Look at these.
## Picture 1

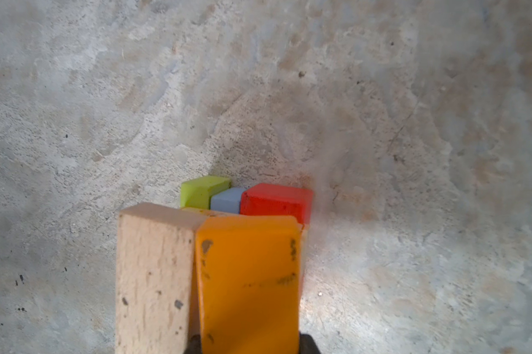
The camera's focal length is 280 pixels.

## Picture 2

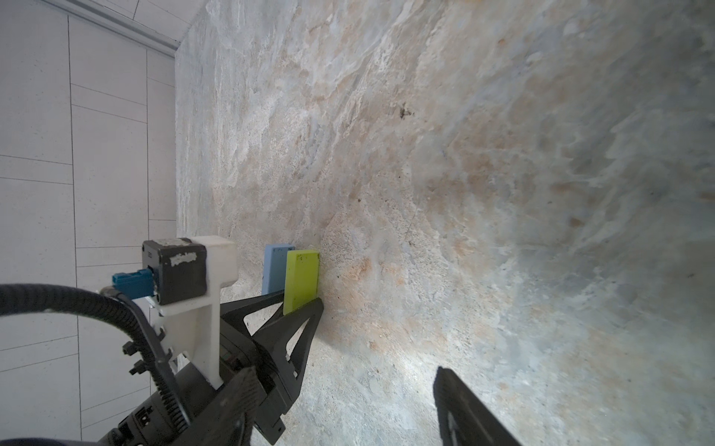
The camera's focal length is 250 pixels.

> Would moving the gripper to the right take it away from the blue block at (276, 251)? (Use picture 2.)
Yes
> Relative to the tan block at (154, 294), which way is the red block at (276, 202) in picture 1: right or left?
Right
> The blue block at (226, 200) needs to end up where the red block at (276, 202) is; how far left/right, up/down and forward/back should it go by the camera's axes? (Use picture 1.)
22 millimeters right, 1 millimeter down and 8 millimeters back
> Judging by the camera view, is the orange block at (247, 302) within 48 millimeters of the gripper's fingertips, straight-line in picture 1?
Yes
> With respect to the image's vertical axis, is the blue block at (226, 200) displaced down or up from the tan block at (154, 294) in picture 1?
Up
